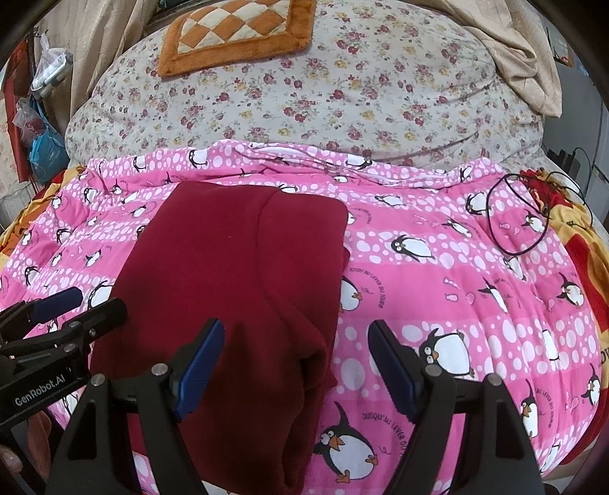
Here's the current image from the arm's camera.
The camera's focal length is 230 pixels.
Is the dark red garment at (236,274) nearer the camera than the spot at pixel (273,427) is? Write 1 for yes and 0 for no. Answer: 0
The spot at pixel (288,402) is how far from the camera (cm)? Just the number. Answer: 10.4
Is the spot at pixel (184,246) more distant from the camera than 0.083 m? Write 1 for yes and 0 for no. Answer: 1
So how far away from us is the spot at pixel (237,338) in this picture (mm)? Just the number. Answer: 127
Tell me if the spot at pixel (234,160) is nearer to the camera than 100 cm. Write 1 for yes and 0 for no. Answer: 1
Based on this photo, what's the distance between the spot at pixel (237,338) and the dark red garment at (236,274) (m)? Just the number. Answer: 0.046
